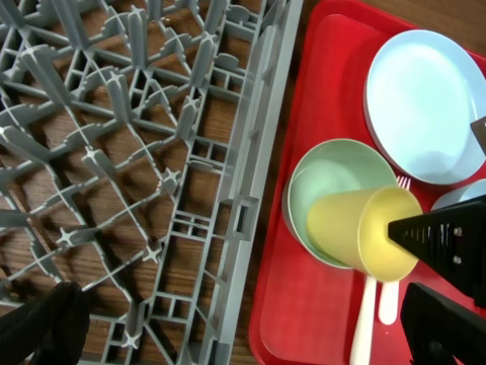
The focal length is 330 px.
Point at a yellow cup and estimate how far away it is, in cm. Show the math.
Position in the image: (351, 216)
Endpoints: (358, 270), (367, 189)
Apparent size = √((367 - 358)² + (270 - 189)²) = 81 px
Real size ≈ 6.7 cm
Depth = focal length × real size / apparent size = 330 × 6.7 / 81 = 27.3 cm
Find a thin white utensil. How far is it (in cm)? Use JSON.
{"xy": [388, 305], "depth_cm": 34.5}
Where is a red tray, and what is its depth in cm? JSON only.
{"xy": [309, 293], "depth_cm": 33.2}
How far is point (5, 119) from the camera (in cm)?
25.1
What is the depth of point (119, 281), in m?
0.272
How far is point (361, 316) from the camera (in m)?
0.335
